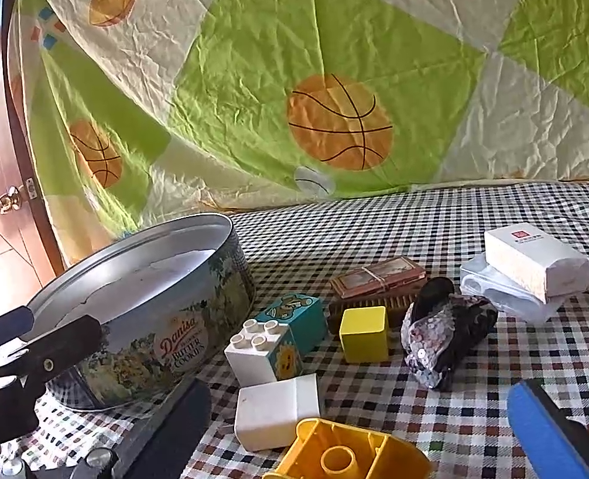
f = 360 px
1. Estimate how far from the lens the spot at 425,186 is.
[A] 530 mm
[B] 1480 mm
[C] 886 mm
A
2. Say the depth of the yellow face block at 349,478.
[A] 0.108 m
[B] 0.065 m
A
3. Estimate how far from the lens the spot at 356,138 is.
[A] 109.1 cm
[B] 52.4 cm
B
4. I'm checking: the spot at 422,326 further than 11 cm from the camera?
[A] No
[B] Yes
B
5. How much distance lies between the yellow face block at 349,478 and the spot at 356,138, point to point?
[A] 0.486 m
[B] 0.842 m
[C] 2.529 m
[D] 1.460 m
A
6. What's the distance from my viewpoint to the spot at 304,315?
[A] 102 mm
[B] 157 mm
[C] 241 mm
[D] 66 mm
C
